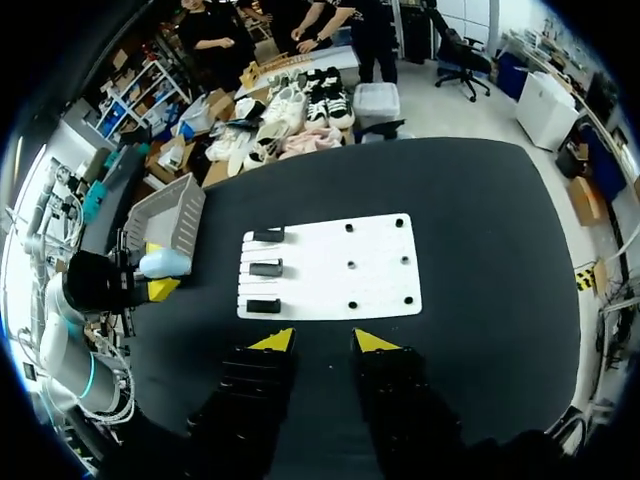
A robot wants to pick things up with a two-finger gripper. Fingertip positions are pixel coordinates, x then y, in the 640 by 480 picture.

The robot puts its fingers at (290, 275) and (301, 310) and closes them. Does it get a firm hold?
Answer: No

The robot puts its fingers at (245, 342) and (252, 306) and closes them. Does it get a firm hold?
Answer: No

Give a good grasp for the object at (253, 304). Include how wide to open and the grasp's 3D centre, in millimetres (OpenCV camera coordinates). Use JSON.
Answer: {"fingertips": [[268, 295], [268, 319]], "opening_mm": 39, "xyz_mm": [-89, 90, 322]}

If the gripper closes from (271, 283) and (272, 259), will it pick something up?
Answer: Yes

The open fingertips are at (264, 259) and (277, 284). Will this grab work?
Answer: Yes

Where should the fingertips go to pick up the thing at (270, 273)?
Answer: [[271, 283], [272, 259]]

